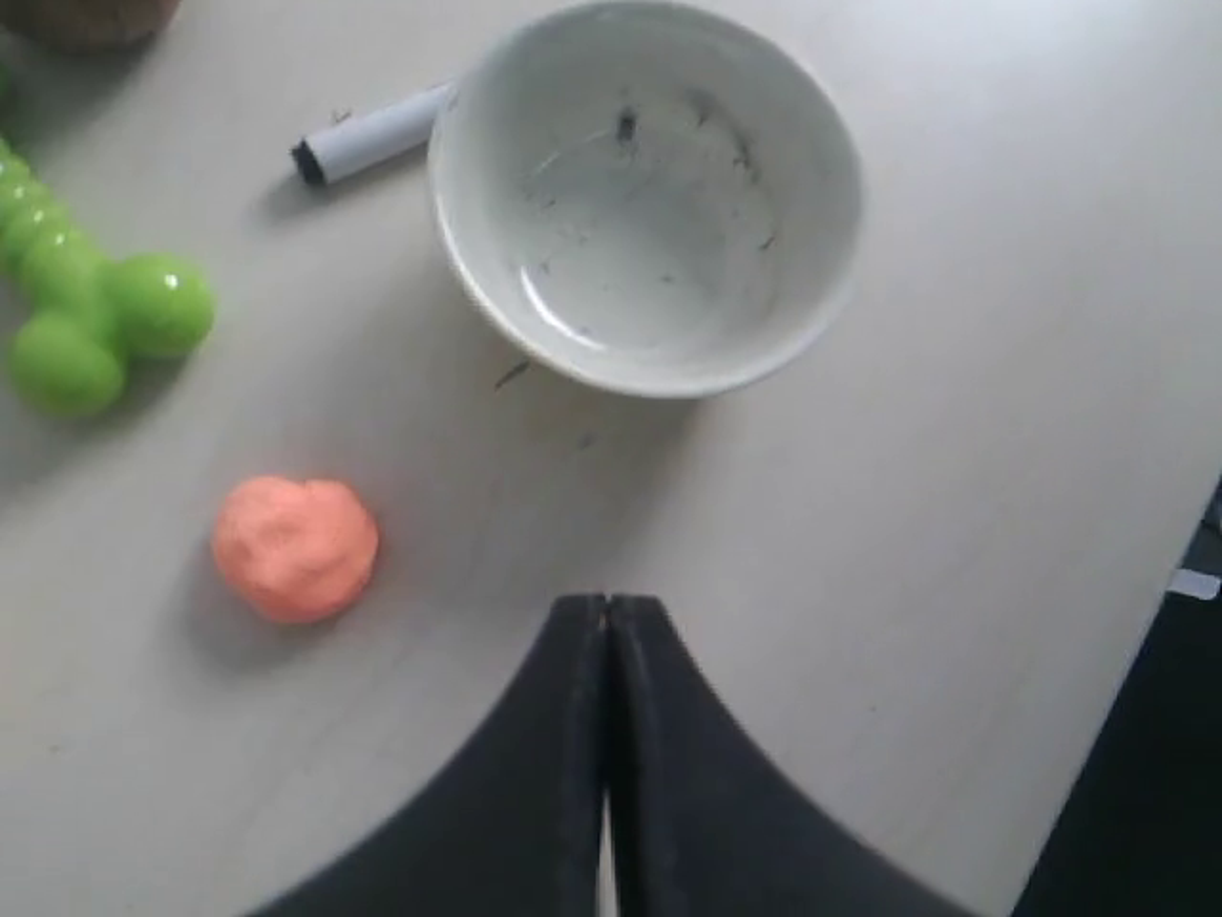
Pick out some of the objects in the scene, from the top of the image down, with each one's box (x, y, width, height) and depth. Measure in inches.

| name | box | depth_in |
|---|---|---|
| white bowl | [430, 2, 431, 395] | 12.3 |
| white marker | [292, 84, 161, 101] | 11.7 |
| green bone toy | [0, 141, 214, 275] | 10.3 |
| orange clay ball | [212, 476, 168, 149] | 10.1 |

